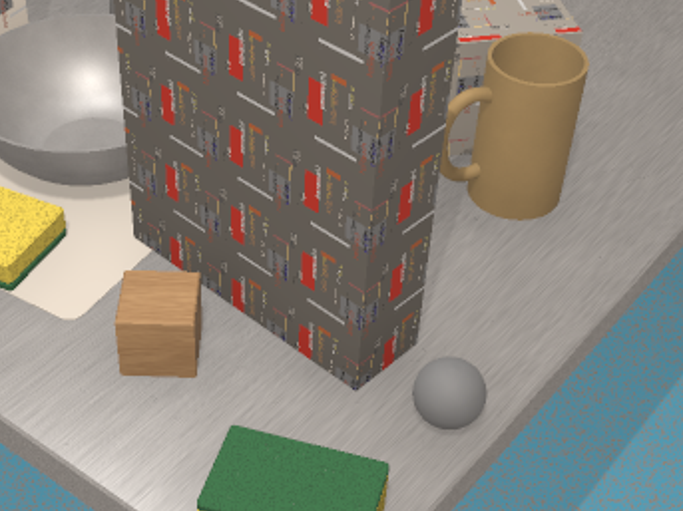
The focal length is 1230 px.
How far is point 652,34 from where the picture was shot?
107.9cm

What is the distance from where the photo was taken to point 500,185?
2.842ft

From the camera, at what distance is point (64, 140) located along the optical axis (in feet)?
3.024

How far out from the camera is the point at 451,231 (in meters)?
0.869

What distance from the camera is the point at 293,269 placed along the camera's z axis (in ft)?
2.398

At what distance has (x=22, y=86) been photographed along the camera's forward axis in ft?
3.063

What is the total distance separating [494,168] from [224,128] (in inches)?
9.00

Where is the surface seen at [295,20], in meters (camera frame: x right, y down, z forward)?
(-0.023, -0.118, 0.625)

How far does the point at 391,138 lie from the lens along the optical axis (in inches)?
24.99

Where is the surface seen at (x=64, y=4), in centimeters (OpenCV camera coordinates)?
(-24.3, -22.0, 107.9)

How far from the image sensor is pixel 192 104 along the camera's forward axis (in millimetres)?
722

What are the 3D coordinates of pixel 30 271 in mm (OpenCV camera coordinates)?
(-208, 10, 813)

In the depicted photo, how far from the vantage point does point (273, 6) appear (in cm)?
63.1
